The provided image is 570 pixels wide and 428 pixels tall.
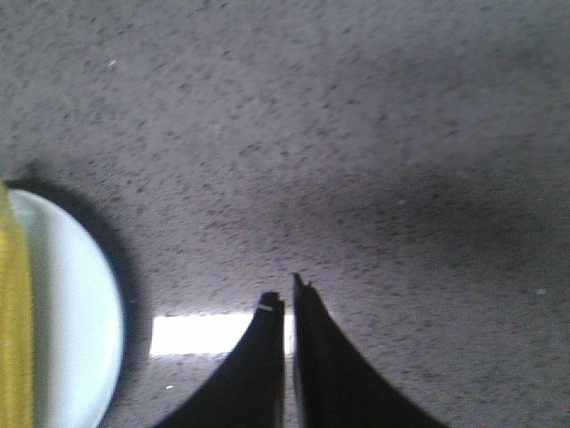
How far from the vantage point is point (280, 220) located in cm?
26.8

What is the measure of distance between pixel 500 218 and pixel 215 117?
0.179m

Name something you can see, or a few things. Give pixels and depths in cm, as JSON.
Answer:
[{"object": "table", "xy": [356, 134], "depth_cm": 26.5}, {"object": "cob", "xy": [13, 339], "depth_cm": 26.1}, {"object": "plate", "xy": [76, 331], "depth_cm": 28.0}]

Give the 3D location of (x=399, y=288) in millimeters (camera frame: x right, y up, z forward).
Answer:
(68, -49, 256)

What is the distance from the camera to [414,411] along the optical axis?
6.4 centimetres

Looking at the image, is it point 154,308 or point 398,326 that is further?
point 154,308

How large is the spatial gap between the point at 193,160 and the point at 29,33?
0.477ft

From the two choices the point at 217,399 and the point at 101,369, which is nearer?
the point at 217,399

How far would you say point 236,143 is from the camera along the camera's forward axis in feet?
0.899

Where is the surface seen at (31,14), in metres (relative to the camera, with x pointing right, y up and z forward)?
(-0.169, 0.128, 0.299)

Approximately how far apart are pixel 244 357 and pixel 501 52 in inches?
9.79

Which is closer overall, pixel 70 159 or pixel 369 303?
pixel 369 303

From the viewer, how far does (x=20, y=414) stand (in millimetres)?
260

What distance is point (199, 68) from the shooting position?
0.280 metres

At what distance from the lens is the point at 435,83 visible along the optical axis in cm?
26.0

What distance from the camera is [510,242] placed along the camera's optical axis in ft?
0.819

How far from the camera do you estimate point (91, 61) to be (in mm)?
291

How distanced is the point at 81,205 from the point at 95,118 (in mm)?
58
